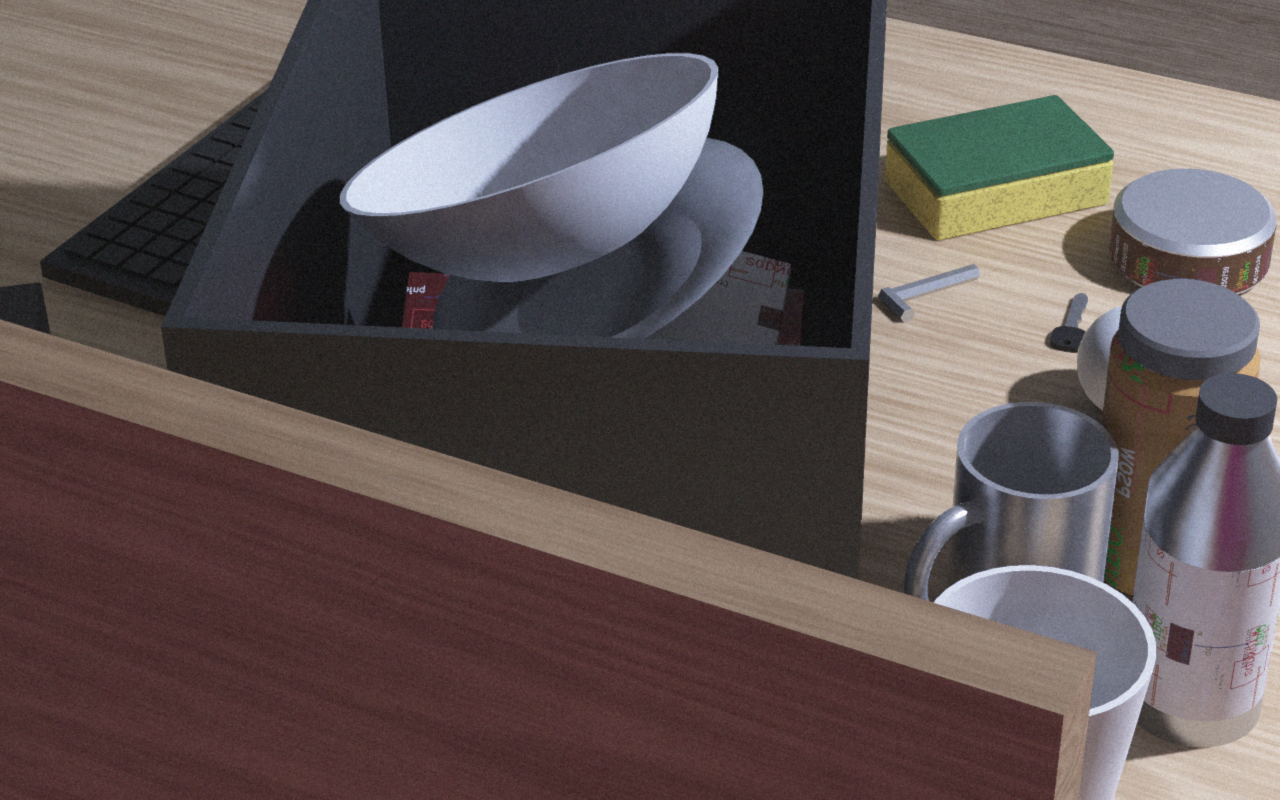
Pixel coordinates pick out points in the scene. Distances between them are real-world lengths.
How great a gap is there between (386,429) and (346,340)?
0.137ft

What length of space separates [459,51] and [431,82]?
0.95 inches

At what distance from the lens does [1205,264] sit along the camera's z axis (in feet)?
4.266

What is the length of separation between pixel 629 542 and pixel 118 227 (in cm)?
88.9

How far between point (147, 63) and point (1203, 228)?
0.652 metres

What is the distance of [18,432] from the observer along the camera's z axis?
58.5 centimetres

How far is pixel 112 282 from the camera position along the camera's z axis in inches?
52.19

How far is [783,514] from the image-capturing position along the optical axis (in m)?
0.947

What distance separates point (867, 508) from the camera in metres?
1.183

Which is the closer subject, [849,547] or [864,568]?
[849,547]

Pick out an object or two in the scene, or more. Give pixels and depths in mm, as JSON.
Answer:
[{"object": "mug", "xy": [1017, 519], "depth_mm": 1049}, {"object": "key", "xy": [1070, 331], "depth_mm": 1292}]

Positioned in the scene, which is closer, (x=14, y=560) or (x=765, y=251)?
(x=14, y=560)

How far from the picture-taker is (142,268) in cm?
132.8

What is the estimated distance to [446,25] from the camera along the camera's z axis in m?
1.262

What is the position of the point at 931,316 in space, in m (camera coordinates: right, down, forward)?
(0.152, -0.044, 1.311)

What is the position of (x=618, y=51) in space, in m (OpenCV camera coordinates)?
(-0.011, -0.175, 1.260)

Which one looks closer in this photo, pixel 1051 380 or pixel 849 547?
pixel 849 547

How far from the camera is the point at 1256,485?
98.3cm
